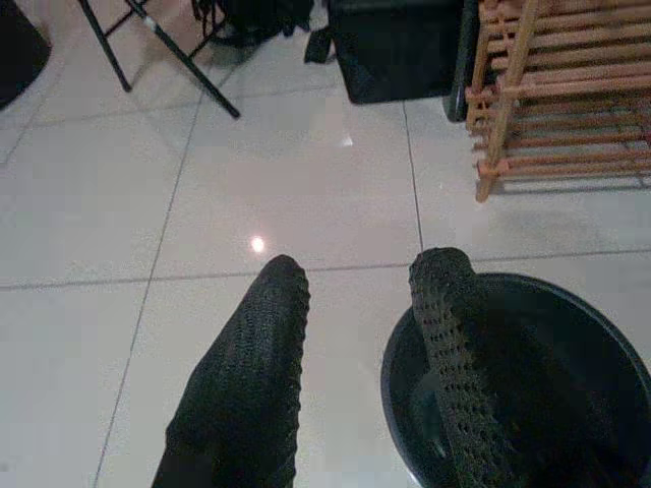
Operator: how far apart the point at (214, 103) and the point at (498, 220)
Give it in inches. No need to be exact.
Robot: About 32 inches.
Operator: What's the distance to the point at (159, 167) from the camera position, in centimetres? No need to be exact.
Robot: Maybe 103 centimetres.
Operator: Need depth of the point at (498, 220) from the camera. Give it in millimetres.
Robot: Roughly 810 millimetres from the viewpoint.
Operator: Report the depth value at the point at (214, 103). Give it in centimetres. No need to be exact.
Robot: I'd say 113 centimetres.
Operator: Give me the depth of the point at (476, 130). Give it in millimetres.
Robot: 888 millimetres from the camera.
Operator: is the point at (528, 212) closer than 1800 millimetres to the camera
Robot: Yes
